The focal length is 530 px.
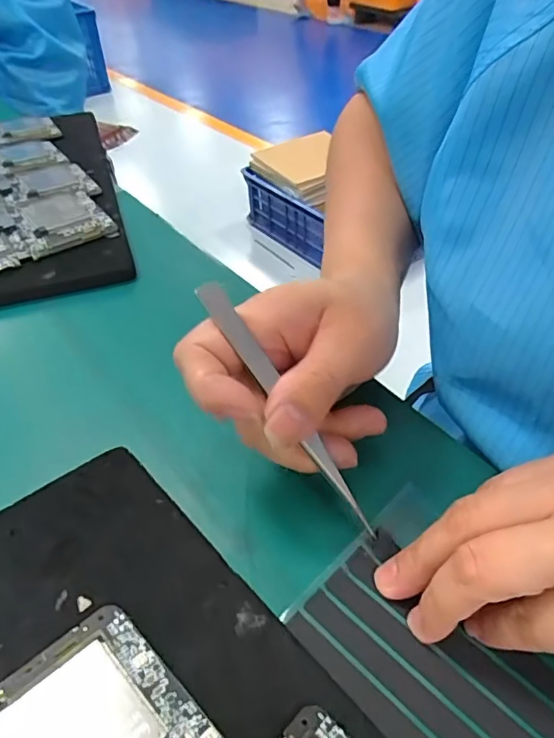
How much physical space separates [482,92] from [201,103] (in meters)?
2.577

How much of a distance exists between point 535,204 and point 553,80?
1.79 inches

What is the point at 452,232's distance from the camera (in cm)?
24.6

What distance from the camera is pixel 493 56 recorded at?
210mm

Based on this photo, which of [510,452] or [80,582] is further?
[510,452]

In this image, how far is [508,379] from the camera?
232 mm

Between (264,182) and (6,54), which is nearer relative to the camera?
(6,54)

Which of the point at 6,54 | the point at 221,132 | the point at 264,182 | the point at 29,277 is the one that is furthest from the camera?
the point at 221,132

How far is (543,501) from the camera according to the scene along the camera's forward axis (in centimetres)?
16.7

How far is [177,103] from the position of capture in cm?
245.8

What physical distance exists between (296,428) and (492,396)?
0.100 meters

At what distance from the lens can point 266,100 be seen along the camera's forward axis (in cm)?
241.3

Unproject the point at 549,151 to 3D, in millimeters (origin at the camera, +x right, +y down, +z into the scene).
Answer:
(109, -87, 213)

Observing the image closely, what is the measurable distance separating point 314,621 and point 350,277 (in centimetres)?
15.0

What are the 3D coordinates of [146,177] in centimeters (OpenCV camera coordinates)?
(-45.0, -66.3, 183.4)

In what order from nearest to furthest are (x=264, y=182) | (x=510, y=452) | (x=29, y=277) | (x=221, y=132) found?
(x=510, y=452) < (x=29, y=277) < (x=264, y=182) < (x=221, y=132)

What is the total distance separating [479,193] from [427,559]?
0.156m

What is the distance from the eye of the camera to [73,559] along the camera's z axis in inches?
8.34

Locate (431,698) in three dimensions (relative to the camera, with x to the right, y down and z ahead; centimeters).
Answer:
(5.4, 11.6, 18.7)

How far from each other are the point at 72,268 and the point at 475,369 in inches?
10.47

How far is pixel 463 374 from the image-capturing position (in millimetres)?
254

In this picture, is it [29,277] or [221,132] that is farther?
[221,132]

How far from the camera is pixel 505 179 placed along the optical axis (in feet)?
0.740
